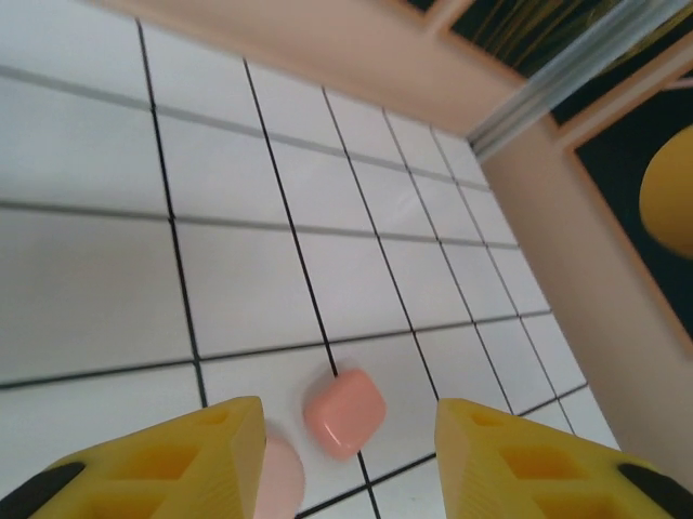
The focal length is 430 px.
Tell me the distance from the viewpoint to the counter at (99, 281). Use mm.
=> 243
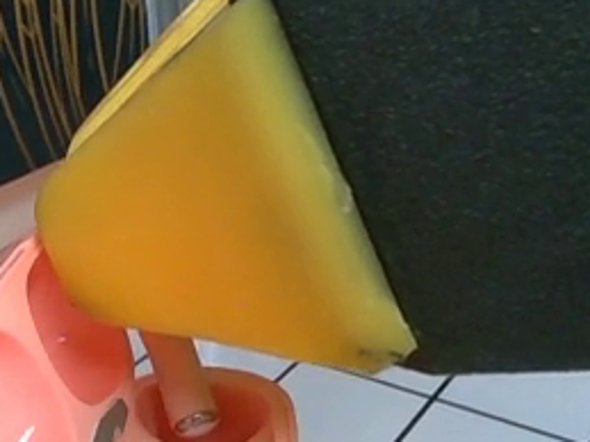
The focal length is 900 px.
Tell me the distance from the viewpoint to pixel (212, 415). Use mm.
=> 95
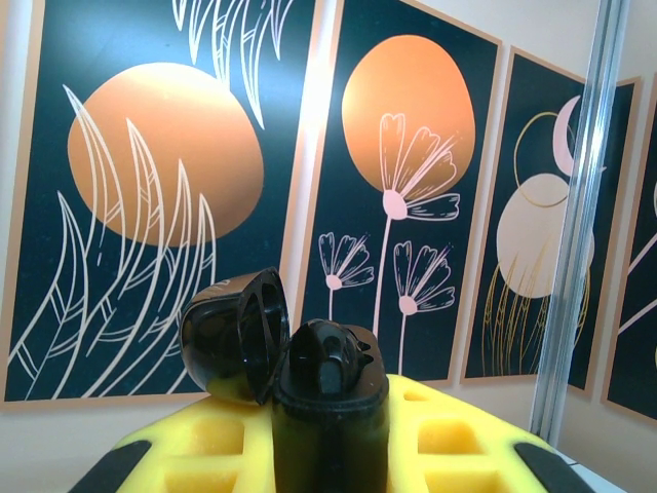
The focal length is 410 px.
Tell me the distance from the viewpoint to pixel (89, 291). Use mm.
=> 484
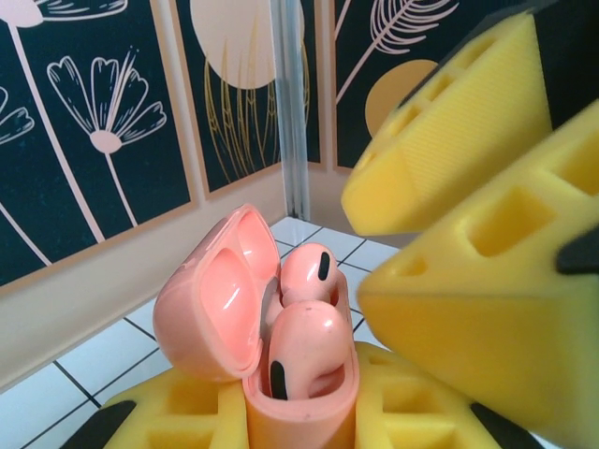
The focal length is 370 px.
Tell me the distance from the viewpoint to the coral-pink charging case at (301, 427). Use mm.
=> 58
